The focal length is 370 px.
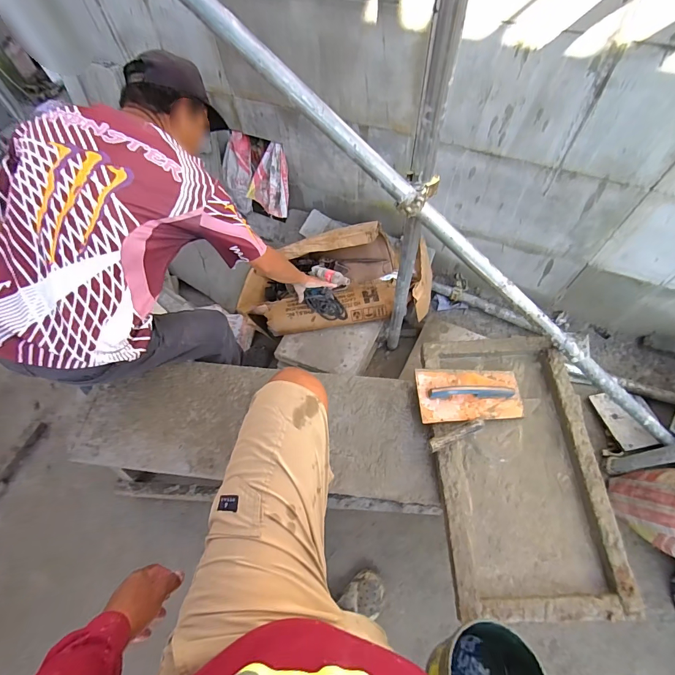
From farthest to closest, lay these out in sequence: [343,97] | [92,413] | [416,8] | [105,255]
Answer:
[343,97] > [92,413] > [416,8] > [105,255]

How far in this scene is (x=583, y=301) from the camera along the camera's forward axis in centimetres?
158.7

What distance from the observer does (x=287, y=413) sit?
0.552 m

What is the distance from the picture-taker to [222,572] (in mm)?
453

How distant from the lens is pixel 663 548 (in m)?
1.174

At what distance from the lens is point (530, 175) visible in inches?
48.63

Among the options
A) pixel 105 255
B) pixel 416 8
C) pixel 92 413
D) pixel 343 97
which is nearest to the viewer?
pixel 105 255

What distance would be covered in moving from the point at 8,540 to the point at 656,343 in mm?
2693

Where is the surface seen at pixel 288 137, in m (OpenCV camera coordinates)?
(-0.195, -0.794, 1.470)

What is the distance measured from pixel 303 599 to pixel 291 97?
87.3cm

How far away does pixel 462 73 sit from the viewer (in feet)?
3.463

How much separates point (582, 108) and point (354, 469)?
3.907 ft

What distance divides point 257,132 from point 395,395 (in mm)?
1190

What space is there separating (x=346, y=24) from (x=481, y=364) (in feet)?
3.544

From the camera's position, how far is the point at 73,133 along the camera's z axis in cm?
76.5

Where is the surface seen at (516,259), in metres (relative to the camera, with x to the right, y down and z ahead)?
(0.742, -0.322, 1.519)

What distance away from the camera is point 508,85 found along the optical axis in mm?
1043

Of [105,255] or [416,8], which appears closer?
[105,255]

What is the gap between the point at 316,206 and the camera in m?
1.719

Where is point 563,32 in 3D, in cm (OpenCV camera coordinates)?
(55.8, -75.3, 90.8)

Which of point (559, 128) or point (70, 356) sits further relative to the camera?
point (559, 128)

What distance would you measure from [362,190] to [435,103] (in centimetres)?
87.1
